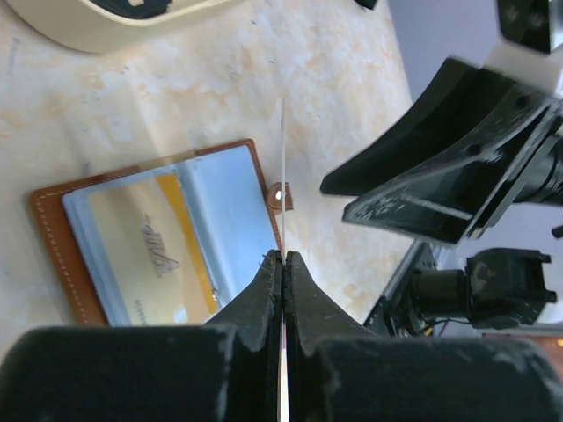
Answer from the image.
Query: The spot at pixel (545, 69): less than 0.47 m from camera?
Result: Yep.
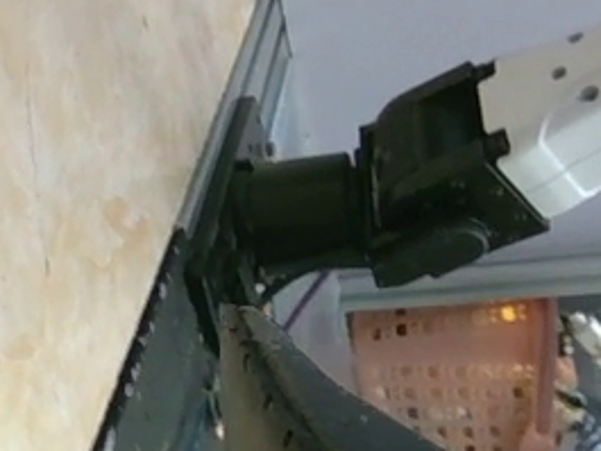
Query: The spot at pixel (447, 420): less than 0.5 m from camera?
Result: Nope.
